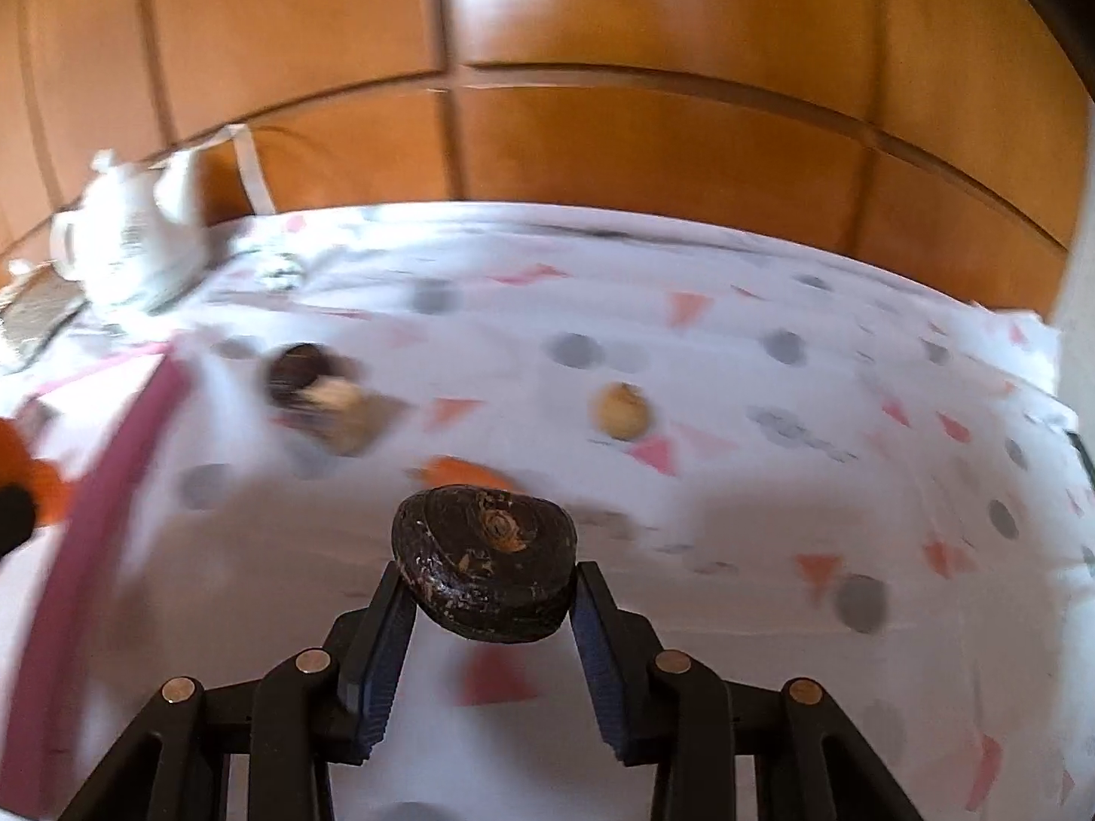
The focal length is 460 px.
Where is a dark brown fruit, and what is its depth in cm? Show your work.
Pixel: (486, 560)
Edge pixels: (393, 552), (572, 575)
Apparent size = sqrt((572 - 393)**2 + (575 - 552)**2) = 180 px
True size ~ 4.4 cm
Distance = focal length * true size / apparent size = 460 * 4.4 / 180 = 11.2 cm
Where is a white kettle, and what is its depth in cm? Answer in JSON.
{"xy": [130, 254], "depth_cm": 32.1}
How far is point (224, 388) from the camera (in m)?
0.249
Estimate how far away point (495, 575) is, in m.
0.105
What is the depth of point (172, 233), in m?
0.348
